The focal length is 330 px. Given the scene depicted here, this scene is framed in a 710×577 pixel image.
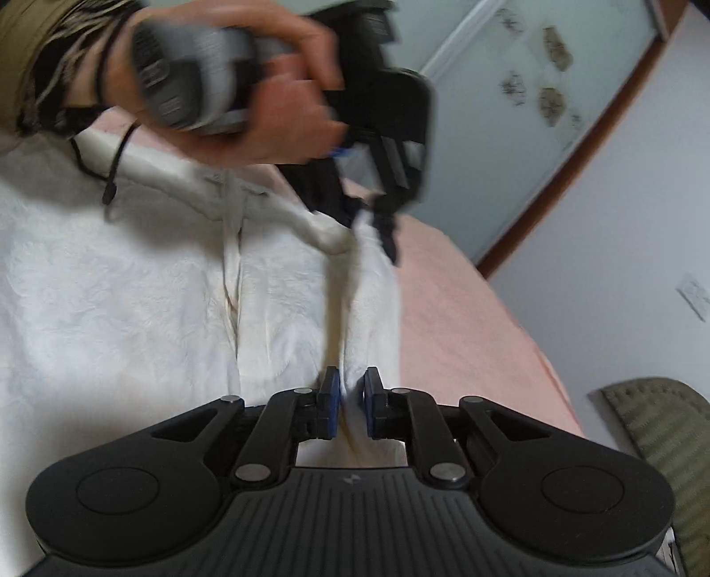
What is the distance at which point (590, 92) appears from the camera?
958 millimetres

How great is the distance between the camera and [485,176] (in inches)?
46.21

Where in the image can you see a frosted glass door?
(533,89)

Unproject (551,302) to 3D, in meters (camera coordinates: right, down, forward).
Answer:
(0.864, 0.012, 1.255)

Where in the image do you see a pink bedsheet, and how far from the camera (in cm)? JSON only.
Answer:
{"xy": [466, 320], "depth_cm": 48.1}

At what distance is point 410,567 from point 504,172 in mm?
1413

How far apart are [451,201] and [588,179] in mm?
730

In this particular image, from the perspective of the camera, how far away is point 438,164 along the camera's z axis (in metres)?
1.077

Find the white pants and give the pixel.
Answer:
(132, 302)

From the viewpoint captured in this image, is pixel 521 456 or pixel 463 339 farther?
pixel 463 339

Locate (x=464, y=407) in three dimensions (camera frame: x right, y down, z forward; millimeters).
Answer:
(32, 30, 87)

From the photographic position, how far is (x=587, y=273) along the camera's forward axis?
3.738 feet

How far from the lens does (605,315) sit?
40.89 inches

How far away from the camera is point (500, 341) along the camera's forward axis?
509 mm

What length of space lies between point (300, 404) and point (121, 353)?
10.3cm

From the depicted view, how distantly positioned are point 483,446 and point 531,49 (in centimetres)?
131.0

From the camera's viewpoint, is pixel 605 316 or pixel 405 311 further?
pixel 605 316

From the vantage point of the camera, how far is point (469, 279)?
0.634 m

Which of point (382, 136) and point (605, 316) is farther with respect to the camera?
point (605, 316)

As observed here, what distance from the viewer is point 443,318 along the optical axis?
0.436 metres
